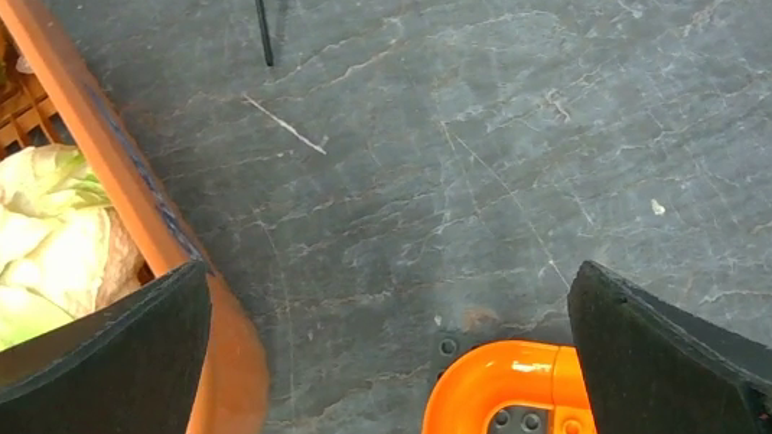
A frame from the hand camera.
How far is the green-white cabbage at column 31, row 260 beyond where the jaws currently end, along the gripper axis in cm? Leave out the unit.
7.1

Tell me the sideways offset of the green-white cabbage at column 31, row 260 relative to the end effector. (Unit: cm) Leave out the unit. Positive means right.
-15.8

